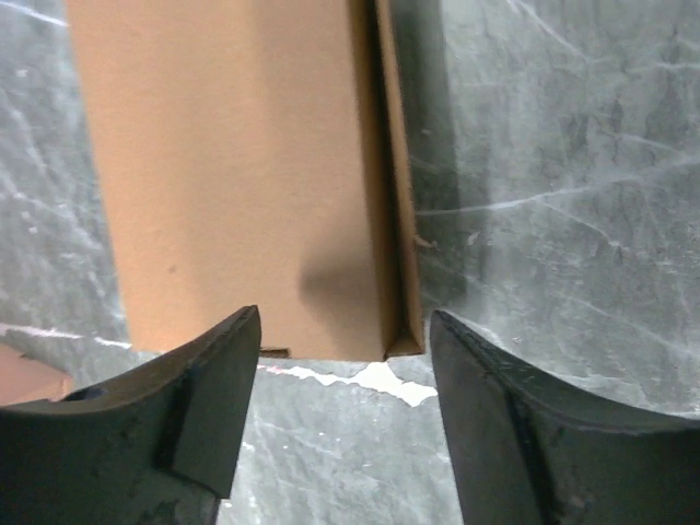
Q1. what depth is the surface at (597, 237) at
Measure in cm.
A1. 15.4 cm.

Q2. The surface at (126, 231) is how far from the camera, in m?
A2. 0.194 m.

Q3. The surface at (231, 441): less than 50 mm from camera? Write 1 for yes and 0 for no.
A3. 0

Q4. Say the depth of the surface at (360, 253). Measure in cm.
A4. 15.7 cm.

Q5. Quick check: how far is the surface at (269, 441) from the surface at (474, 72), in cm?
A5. 20.2 cm.

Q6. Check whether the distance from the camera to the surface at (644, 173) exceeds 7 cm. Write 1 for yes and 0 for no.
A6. 1

